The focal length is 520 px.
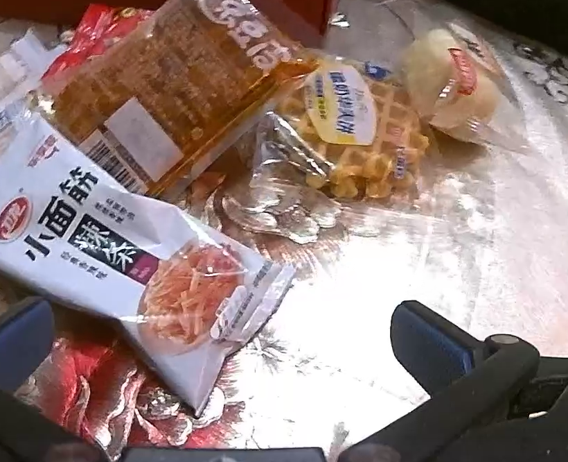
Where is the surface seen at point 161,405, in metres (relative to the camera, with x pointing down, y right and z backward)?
(0.070, -0.047, -0.194)

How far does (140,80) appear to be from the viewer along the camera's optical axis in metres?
0.217

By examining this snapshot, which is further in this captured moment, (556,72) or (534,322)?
(556,72)

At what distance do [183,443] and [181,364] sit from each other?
0.033 m

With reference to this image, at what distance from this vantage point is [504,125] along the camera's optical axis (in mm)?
263

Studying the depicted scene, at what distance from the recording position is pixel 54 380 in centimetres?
19.4

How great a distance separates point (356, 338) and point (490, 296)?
0.233 feet

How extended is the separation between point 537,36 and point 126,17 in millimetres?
328

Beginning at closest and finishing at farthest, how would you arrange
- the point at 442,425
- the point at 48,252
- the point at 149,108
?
1. the point at 442,425
2. the point at 48,252
3. the point at 149,108

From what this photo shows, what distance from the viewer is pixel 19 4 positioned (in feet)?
1.029

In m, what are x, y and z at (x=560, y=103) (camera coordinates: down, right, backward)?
(-0.083, 0.197, -0.320)

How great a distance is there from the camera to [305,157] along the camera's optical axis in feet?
0.789

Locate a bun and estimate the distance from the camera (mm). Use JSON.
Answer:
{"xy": [453, 89], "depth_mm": 235}

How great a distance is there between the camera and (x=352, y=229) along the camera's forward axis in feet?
0.811

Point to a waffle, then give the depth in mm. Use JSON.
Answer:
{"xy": [355, 132], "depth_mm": 242}

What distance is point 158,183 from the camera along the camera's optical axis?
227mm

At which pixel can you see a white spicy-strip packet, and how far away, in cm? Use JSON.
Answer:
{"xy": [134, 257], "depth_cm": 20.5}

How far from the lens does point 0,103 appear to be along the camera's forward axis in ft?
0.760

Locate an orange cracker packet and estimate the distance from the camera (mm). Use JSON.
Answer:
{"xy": [175, 97], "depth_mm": 222}

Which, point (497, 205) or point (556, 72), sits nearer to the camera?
point (497, 205)

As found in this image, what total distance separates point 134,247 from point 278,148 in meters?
0.084
